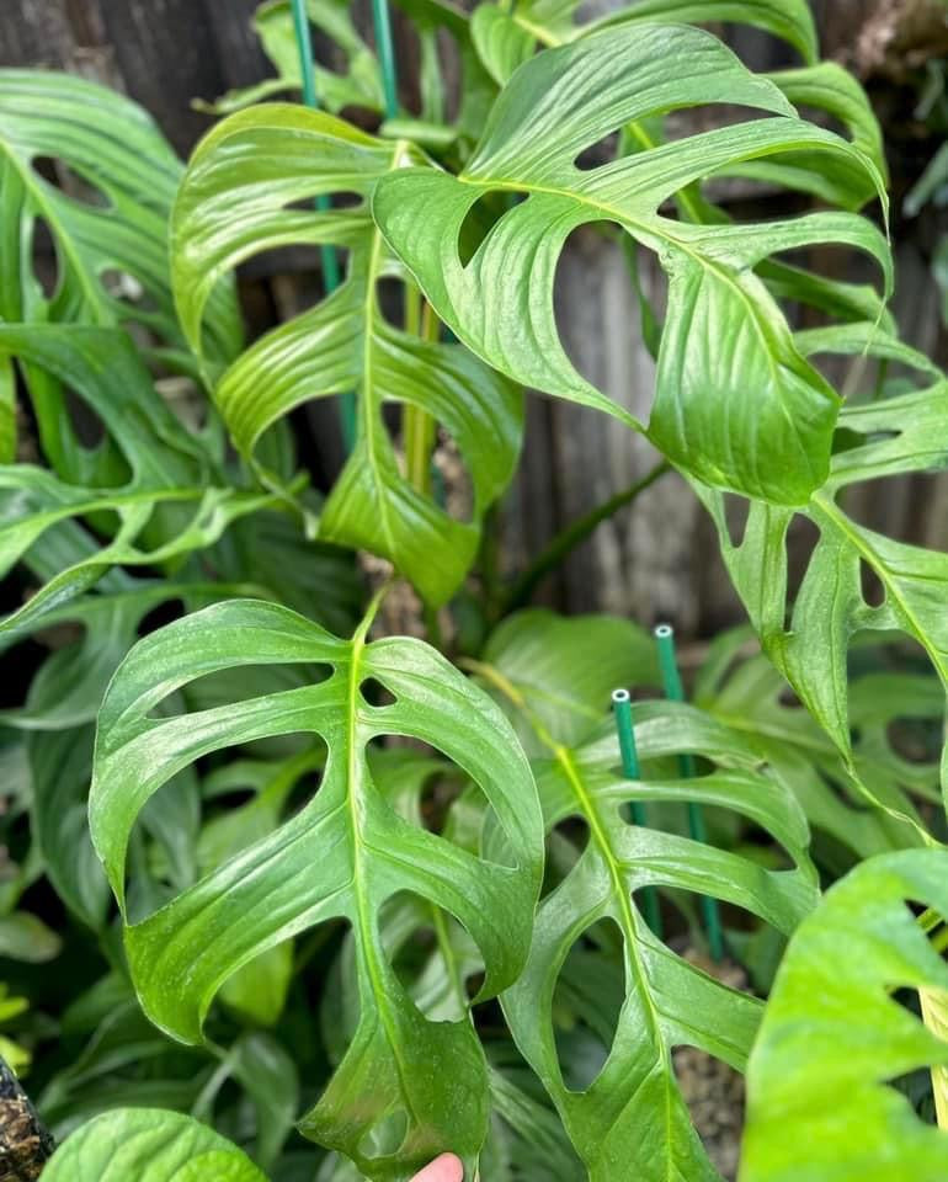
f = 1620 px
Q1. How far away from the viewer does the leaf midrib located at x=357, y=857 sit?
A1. 0.701 m

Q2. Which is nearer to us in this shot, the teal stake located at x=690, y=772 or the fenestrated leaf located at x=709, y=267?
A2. The fenestrated leaf

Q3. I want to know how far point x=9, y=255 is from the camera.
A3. 0.888 m

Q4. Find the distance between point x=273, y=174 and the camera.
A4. 0.798 m

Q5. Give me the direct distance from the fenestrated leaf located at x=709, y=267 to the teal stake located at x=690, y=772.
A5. 0.317 m

